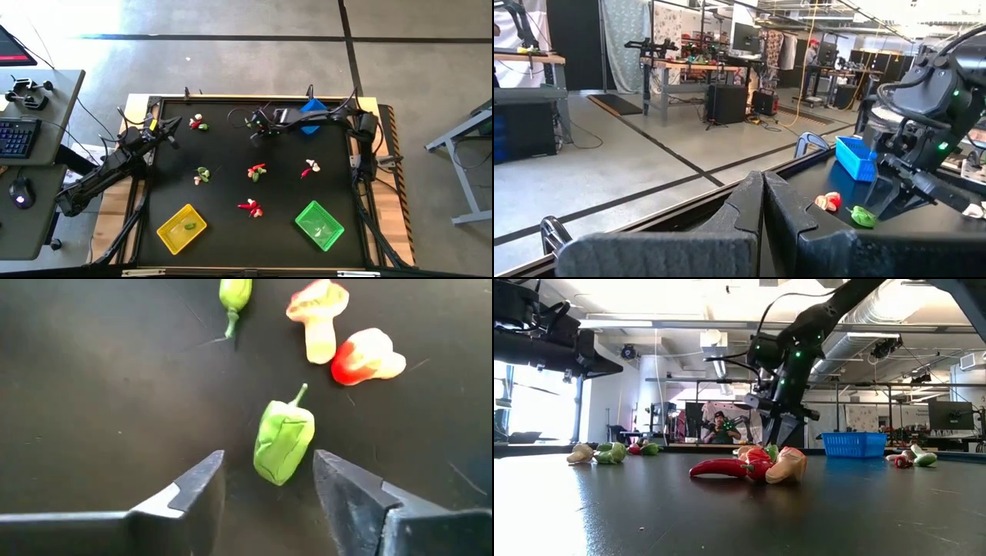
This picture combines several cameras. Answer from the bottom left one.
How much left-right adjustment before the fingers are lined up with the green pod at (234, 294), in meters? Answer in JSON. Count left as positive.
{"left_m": 0.019}
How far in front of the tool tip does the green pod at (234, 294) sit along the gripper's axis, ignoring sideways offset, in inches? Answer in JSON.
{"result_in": 1.7}
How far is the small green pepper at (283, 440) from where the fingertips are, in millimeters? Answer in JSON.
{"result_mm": 11}
